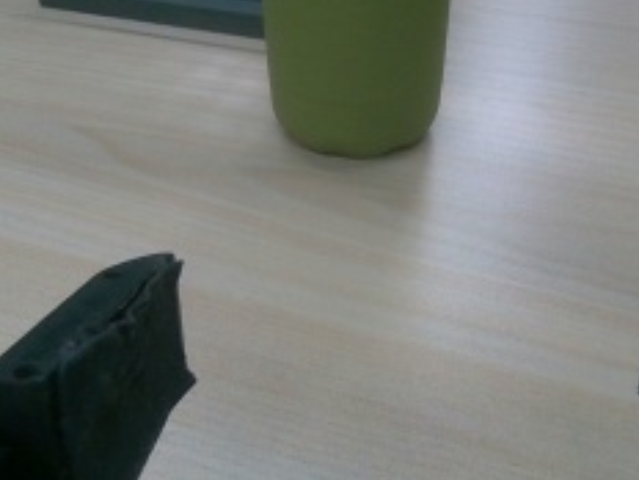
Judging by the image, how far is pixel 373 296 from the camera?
177 millimetres

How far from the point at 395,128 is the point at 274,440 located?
0.129 metres

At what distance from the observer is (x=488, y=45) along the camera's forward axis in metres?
0.328

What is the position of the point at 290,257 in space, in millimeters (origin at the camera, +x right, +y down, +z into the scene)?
(-9, 6, 191)

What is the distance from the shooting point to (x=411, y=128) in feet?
0.755

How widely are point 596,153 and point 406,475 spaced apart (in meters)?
0.166

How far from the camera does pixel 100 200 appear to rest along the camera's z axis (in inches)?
8.57

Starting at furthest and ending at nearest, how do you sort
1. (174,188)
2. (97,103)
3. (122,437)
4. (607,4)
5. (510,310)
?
1. (607,4)
2. (97,103)
3. (174,188)
4. (510,310)
5. (122,437)

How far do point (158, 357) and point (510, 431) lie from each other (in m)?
0.093

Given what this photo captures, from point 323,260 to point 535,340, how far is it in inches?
2.68

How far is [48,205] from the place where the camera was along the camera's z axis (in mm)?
215

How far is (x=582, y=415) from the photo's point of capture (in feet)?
0.471

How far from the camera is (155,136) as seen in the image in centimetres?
25.2

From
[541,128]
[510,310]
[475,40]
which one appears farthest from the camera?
[475,40]

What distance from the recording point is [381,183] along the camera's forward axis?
22.3 cm

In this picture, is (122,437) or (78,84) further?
(78,84)

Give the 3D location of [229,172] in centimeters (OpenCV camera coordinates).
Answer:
(-3.3, -2.6, 23.0)

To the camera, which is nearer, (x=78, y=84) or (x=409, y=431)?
(x=409, y=431)

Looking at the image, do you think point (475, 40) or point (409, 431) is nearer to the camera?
point (409, 431)

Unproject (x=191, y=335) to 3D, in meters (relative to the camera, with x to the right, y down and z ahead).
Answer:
(-0.035, 0.026, 0.167)

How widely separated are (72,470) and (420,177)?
18.0 cm

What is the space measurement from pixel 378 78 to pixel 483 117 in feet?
0.236

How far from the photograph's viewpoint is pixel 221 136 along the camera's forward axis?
0.251 meters
